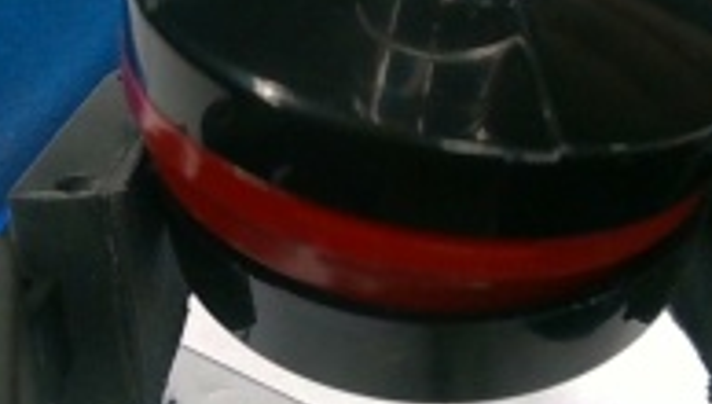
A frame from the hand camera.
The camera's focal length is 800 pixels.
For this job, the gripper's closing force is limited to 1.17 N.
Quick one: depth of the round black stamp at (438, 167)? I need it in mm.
52 millimeters
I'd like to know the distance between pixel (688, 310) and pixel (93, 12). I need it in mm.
164 millimeters
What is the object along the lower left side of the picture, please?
It appears to be a dark grey jaw of the gripper.
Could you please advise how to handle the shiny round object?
Please hold it gently and evenly by its sides so that its glossy surface doesn't slip or get scratched.
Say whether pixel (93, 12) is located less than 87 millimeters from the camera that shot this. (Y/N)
N
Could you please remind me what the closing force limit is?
The closing force limit is 1.17 N.
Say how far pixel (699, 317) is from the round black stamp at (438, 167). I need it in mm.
44 millimeters
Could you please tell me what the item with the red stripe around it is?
It is a round, glossy black object with a red band, though I can't be certain of its exact use.
